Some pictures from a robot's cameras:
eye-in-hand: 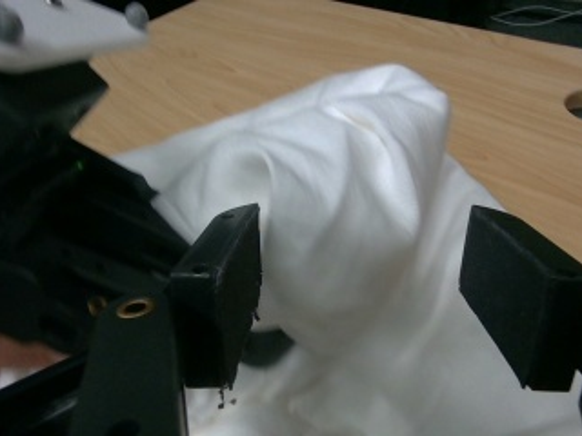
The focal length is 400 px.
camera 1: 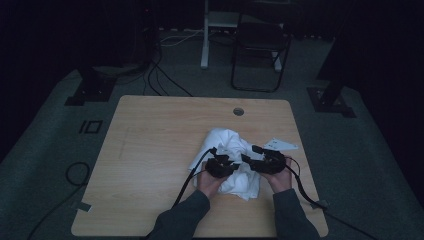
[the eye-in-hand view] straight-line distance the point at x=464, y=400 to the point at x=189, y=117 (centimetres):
32
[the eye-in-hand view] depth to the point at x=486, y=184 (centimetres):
25
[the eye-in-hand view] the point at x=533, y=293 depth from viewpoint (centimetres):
7
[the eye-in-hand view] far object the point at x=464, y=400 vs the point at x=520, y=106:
point at x=520, y=106
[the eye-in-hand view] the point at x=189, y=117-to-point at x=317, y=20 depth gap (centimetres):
12
